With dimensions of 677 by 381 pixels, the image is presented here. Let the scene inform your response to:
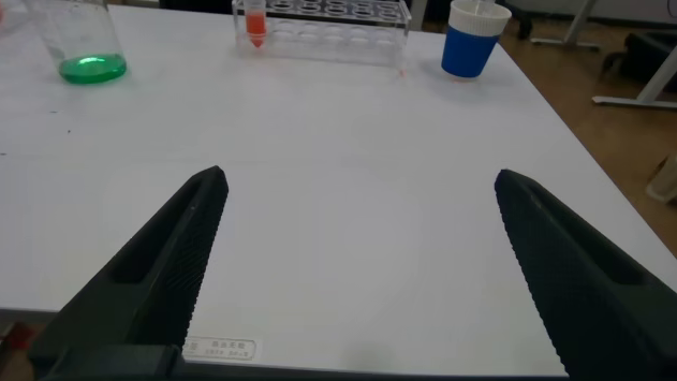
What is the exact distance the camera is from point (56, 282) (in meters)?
0.23

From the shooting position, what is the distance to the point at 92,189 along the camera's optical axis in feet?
0.96

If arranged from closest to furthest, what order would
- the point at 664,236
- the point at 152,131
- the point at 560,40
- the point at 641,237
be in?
the point at 641,237
the point at 152,131
the point at 664,236
the point at 560,40

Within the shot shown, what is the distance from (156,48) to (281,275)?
430mm

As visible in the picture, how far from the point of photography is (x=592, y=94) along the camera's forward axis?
214.7 centimetres

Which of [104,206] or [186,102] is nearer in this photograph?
[104,206]

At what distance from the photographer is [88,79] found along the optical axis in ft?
1.34

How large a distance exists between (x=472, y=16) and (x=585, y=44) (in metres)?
3.04

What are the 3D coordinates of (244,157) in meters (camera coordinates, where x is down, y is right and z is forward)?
(-0.033, -0.093, 0.342)

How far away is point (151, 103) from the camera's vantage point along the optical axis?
0.40 m

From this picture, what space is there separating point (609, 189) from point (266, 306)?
35.3 cm

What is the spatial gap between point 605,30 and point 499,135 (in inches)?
145.56

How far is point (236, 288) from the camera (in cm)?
24.0

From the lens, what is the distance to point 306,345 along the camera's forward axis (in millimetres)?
216

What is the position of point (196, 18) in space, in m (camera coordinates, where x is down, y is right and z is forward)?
(-0.295, -0.243, 0.596)

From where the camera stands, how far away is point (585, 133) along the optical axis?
1805mm

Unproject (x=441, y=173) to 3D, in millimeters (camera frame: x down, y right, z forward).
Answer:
(-17, 103, 350)

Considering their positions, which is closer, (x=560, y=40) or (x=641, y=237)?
(x=641, y=237)

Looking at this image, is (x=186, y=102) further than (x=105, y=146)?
Yes

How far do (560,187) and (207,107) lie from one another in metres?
0.39

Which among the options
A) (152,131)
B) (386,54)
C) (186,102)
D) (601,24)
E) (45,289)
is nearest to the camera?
(45,289)

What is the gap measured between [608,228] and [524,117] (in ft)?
0.59

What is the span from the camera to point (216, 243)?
265mm
